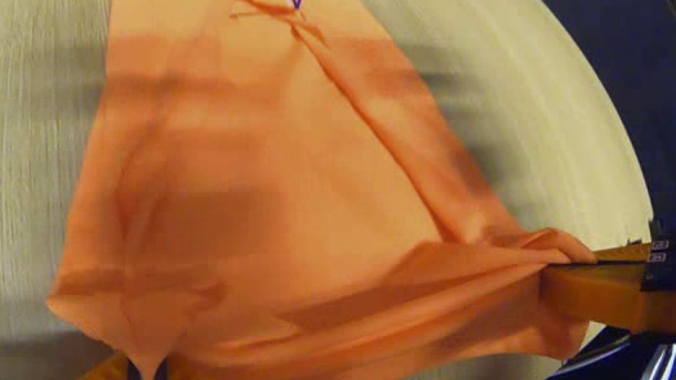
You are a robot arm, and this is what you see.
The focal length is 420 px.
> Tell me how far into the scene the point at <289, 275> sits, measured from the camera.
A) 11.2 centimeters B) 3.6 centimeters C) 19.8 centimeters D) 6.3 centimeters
C
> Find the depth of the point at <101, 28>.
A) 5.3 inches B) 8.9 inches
B
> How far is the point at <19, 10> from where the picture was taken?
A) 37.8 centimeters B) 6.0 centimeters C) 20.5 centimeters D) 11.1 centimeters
C
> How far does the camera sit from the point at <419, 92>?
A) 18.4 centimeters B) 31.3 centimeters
B
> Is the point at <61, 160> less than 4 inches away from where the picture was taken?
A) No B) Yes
A
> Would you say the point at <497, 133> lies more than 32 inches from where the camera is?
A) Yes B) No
B
